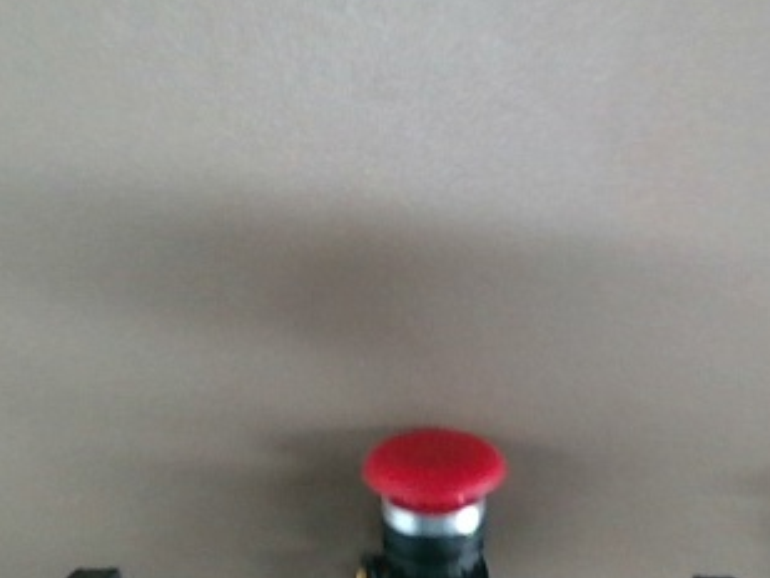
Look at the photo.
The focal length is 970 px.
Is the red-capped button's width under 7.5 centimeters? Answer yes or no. yes
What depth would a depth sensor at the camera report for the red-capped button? Estimated at 26.5 centimeters.
